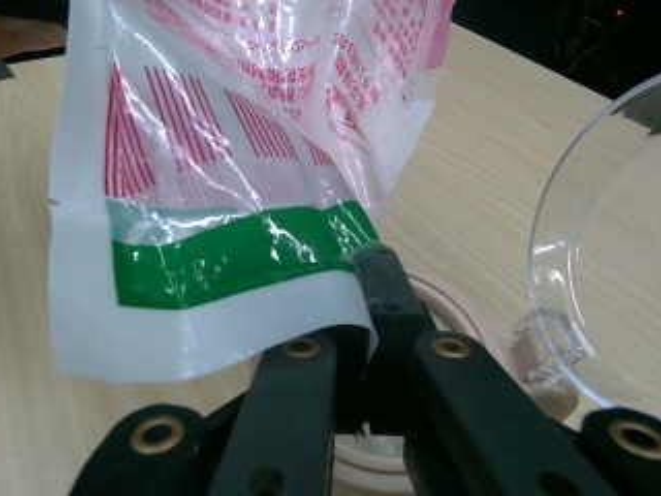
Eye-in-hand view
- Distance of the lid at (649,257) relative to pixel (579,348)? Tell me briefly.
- Around 23.4 centimeters, point to point.
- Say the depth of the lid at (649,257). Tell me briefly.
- Depth: 31.1 centimeters.
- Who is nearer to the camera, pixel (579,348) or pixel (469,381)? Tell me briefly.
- Pixel (469,381) is nearer.
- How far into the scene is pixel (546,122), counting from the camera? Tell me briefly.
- About 44.1 centimeters.
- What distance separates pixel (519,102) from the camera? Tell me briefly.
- 46.5 centimeters, roughly.
